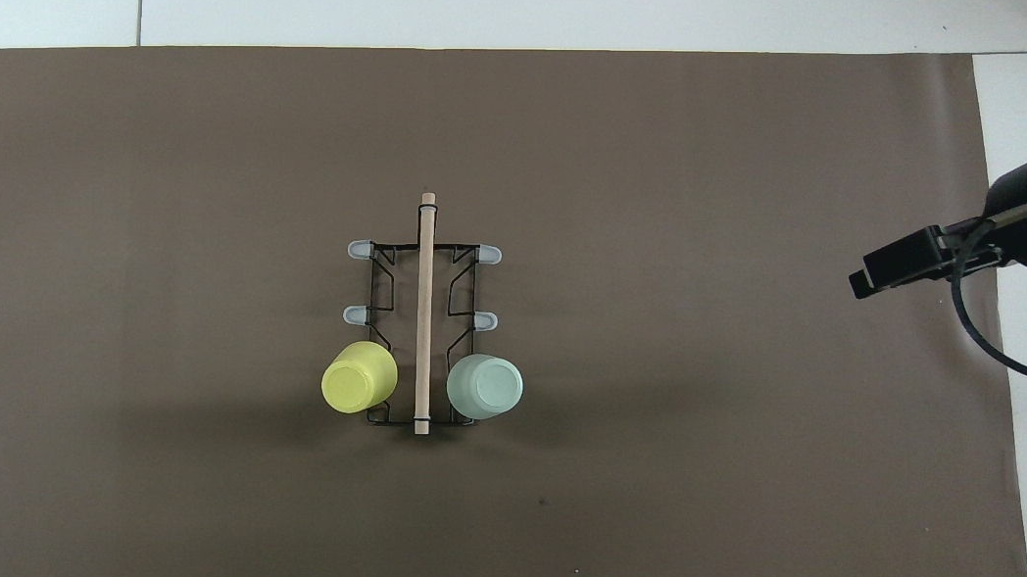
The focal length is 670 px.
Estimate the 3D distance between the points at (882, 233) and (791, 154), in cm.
15.7
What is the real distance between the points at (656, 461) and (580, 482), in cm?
9.8
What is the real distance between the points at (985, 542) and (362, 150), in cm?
91.7
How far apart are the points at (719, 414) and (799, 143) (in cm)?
37.5
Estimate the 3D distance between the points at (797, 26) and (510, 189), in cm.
45.7
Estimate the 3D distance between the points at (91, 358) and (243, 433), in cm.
21.5
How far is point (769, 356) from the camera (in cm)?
84.9
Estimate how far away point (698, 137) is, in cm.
88.6
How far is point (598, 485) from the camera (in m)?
0.840
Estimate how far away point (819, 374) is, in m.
0.849
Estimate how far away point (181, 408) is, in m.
0.847
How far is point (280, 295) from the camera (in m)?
0.866
